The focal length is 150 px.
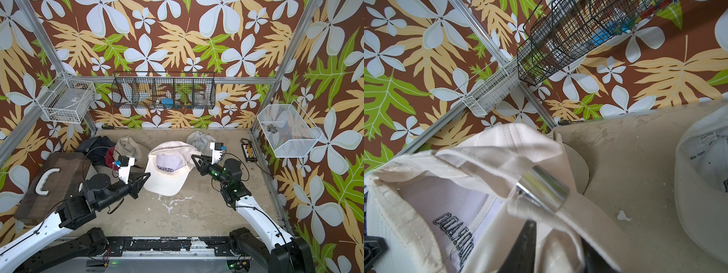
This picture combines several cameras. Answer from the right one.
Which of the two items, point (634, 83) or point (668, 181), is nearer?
point (668, 181)

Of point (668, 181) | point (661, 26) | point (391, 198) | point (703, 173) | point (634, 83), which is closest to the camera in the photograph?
point (391, 198)

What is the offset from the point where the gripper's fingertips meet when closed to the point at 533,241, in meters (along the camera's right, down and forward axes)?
(-0.012, -0.002, -0.019)

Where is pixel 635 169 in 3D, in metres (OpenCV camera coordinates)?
(0.233, 0.078, 0.386)

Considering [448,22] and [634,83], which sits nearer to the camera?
[634,83]

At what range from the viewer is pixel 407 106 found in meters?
0.613

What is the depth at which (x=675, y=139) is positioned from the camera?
364 millimetres

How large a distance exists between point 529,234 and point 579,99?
675mm

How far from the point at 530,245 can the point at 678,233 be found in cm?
31.7

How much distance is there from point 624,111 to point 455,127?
721mm

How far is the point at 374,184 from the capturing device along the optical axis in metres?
0.177

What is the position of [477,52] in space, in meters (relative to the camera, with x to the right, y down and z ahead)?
(-0.329, -0.377, 0.757)

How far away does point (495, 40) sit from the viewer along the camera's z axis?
2.469 feet

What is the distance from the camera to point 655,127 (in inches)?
16.99

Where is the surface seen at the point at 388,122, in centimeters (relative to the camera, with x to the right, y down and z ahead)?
(-56.7, -4.7, 58.5)

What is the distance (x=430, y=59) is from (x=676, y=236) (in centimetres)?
92.8

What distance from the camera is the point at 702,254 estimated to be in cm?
22.0

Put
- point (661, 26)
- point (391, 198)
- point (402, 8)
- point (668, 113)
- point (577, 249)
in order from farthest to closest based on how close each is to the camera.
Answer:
point (402, 8) > point (668, 113) > point (661, 26) > point (391, 198) > point (577, 249)

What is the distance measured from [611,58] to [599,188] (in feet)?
1.244

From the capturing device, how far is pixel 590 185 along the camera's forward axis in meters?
0.445

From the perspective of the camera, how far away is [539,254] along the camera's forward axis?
75 millimetres

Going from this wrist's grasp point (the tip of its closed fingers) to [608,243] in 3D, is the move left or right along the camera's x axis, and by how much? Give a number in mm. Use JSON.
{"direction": "right", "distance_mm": 21}

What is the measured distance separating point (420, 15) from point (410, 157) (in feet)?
2.531

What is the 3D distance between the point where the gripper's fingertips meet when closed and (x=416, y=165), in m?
0.163

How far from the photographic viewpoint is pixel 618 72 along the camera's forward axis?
49.9 centimetres

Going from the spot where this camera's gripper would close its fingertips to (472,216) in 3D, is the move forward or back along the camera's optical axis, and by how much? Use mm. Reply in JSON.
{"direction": "forward", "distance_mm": 96}
